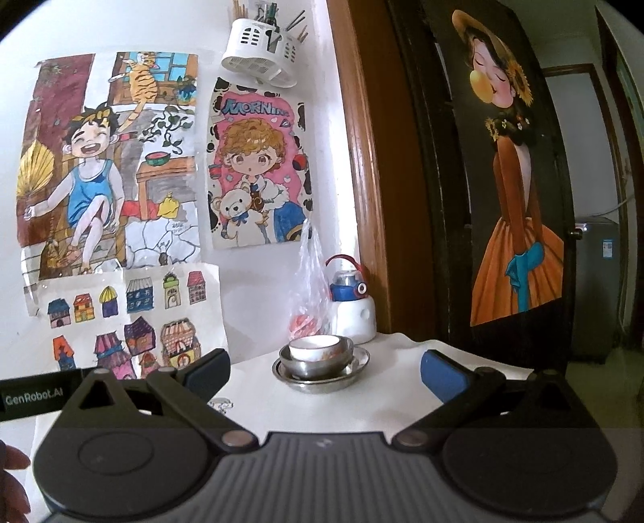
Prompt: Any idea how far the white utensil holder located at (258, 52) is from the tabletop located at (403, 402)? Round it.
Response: 0.74 metres

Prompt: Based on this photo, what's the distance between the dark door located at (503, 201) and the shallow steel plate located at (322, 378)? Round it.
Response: 0.85 metres

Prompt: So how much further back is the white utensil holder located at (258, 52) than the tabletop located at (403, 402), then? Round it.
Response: 0.11 metres

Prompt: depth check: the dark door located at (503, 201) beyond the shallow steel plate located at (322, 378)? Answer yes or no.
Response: yes

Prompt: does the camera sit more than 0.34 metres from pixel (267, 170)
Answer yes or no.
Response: yes

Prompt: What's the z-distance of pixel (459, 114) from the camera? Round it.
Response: 0.79 metres

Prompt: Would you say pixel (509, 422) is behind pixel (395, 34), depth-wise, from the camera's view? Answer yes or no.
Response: no

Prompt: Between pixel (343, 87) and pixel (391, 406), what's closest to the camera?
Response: pixel (391, 406)

